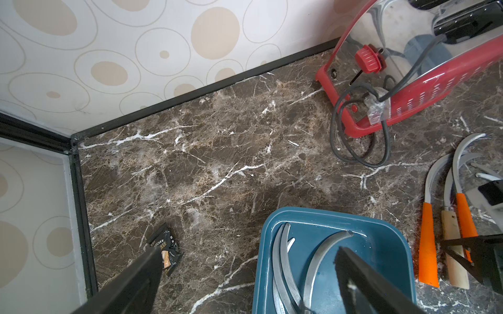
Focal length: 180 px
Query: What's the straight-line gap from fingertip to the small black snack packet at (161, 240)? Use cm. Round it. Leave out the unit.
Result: 32
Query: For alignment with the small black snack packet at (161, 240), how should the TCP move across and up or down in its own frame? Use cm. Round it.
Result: 17 left and 20 down
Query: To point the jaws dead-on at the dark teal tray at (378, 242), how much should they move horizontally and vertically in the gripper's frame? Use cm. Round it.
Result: 25 right and 20 down
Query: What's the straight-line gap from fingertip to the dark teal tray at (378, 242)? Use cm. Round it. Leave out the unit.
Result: 36
